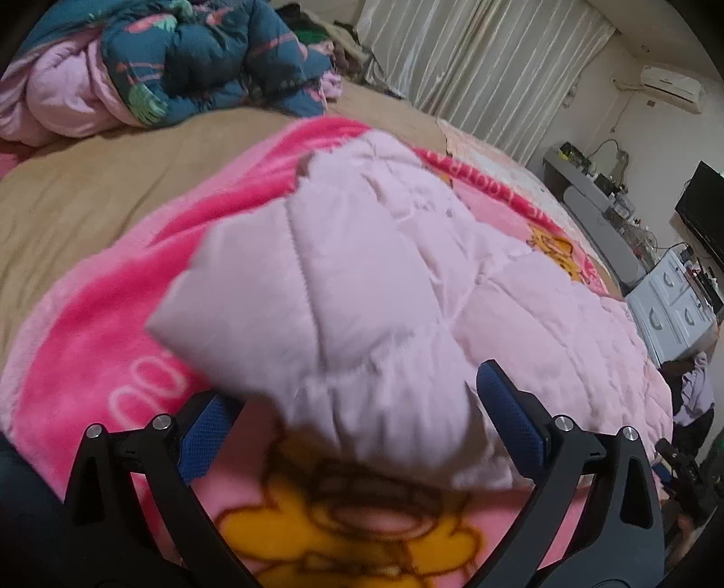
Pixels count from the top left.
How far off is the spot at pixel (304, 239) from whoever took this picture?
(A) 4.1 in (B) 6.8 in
(A) 4.1 in
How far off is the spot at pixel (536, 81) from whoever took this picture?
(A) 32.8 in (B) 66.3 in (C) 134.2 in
(B) 66.3 in
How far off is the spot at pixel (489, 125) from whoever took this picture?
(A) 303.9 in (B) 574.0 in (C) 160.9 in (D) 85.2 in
(D) 85.2 in
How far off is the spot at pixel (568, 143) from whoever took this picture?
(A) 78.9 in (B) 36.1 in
(A) 78.9 in
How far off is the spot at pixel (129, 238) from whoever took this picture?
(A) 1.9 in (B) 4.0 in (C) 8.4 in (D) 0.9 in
(C) 8.4 in
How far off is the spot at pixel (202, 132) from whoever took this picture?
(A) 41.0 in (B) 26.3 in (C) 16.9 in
(C) 16.9 in
